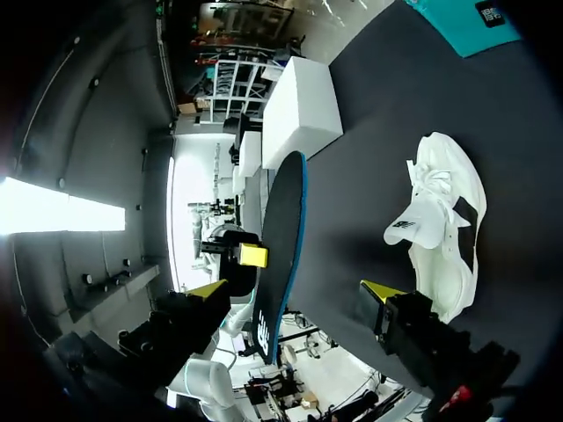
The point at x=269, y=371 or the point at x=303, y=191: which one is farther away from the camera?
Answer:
the point at x=269, y=371
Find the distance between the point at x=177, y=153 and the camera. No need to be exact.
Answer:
3.9 m
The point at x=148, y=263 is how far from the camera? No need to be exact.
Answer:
3.5 m
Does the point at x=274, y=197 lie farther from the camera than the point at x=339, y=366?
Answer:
no
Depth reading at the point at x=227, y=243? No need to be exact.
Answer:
0.3 m
